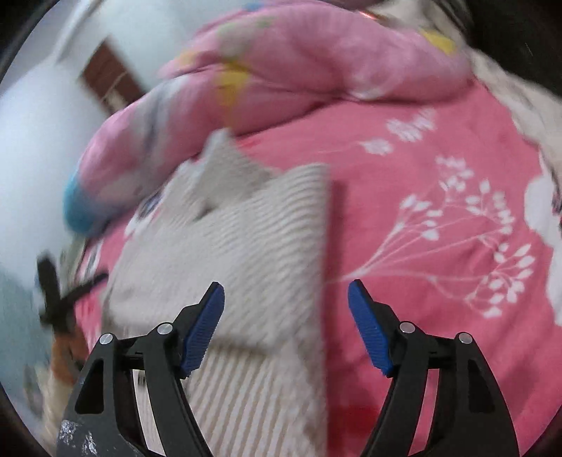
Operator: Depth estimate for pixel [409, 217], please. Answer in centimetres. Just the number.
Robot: 18.6
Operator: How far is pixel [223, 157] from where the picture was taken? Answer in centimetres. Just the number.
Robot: 28.0
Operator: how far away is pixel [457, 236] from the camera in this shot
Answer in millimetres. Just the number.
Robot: 152
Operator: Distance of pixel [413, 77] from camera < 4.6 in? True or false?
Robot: False
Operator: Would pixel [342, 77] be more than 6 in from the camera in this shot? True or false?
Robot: True
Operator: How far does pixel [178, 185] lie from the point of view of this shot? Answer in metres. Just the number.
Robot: 0.351
